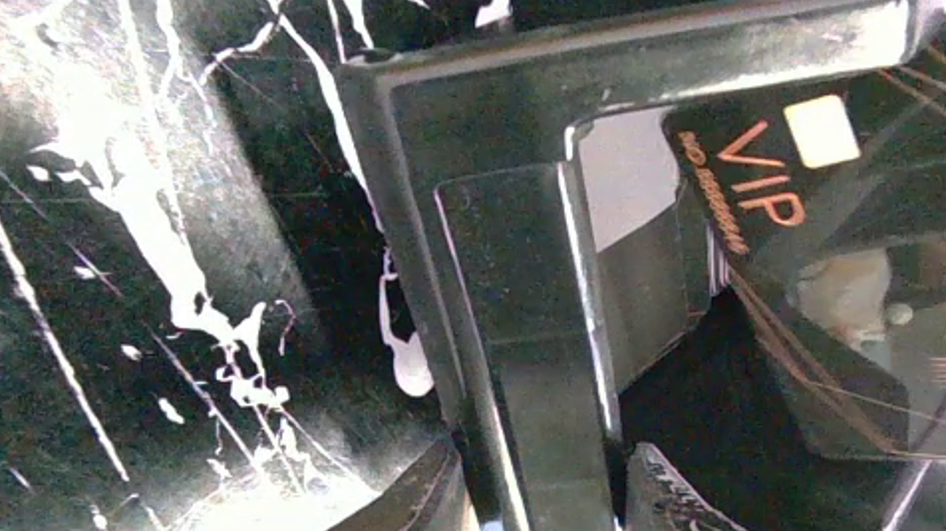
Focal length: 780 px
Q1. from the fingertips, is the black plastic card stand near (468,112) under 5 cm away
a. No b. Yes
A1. a.

